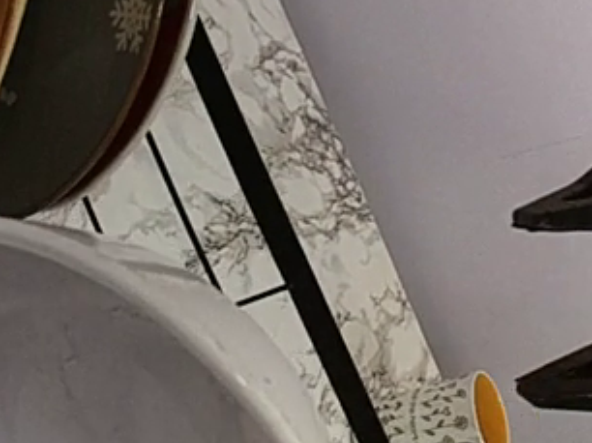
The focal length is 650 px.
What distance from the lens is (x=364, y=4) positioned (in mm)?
761

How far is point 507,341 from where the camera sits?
2.557 feet

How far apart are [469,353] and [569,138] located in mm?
298

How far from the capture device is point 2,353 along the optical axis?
0.453 feet

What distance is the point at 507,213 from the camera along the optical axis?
0.74 m

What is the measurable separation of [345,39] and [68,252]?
2.416ft

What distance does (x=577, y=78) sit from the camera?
67.6cm

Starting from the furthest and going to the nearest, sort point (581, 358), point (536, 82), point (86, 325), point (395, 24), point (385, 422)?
point (395, 24) → point (536, 82) → point (385, 422) → point (581, 358) → point (86, 325)

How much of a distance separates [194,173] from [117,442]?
374mm

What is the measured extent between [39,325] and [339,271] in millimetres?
532

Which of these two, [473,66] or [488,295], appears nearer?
[473,66]

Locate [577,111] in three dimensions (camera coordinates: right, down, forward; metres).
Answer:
(0.318, -0.123, 0.684)

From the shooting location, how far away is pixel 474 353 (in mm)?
801

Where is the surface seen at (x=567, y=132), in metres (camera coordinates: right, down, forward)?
(0.309, -0.099, 0.694)

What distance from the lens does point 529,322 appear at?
30.04 inches

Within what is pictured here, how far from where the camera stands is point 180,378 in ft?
0.44

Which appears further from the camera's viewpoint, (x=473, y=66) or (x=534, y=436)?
(x=534, y=436)

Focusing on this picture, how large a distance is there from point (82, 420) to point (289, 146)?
525mm

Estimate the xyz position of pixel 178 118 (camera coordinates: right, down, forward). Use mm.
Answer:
(-93, -81, 509)

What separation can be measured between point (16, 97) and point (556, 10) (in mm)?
625

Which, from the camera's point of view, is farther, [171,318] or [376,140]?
[376,140]

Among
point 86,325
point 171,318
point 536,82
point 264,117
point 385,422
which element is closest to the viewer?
point 171,318

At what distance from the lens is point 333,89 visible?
80.2cm
